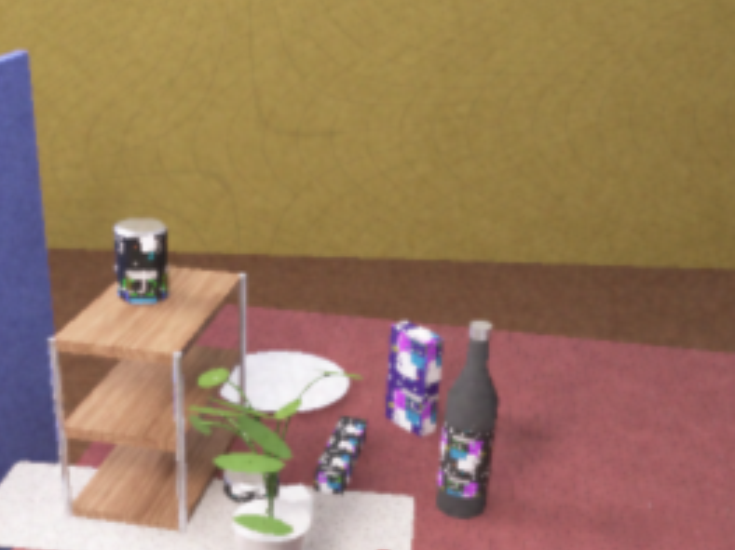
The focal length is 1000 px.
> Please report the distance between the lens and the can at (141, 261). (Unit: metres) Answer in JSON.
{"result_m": 1.43}
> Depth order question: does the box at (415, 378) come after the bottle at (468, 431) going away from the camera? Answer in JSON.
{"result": true}
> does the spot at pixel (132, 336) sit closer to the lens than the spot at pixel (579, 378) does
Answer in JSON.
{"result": true}
